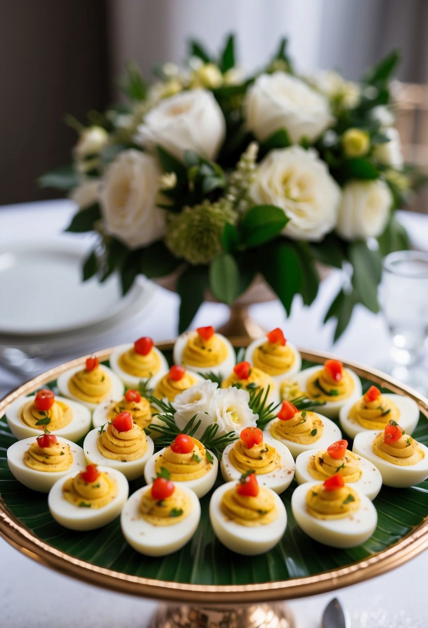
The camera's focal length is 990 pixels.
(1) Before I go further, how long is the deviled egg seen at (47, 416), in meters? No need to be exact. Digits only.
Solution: 0.06
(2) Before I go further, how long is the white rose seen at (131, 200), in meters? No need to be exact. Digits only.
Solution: 0.08
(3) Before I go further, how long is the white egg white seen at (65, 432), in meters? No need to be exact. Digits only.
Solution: 0.06
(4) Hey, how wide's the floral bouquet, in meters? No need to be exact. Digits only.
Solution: 0.31
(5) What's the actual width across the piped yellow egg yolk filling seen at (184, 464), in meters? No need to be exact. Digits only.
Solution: 0.03
